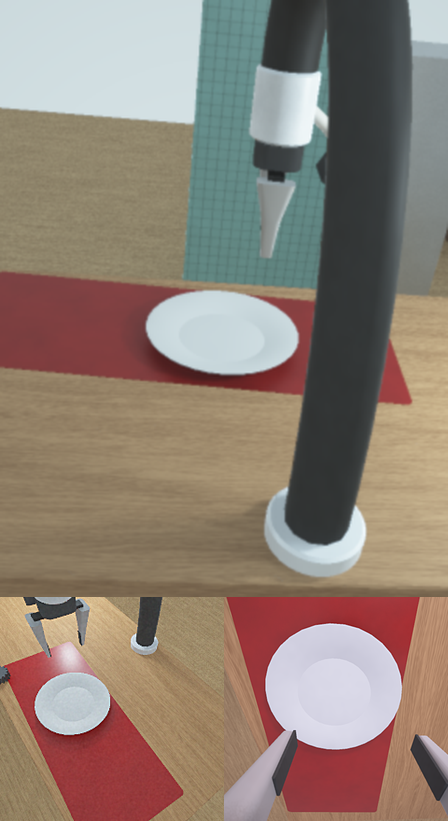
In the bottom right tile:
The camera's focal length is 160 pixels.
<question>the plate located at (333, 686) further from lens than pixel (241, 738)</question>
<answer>No</answer>
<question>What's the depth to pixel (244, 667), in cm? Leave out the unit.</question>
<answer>23.7</answer>
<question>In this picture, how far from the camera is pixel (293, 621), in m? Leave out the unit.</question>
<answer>0.205</answer>
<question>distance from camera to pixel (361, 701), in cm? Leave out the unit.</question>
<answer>25.2</answer>
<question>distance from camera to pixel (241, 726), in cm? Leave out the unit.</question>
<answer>144.2</answer>
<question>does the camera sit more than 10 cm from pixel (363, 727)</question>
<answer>Yes</answer>
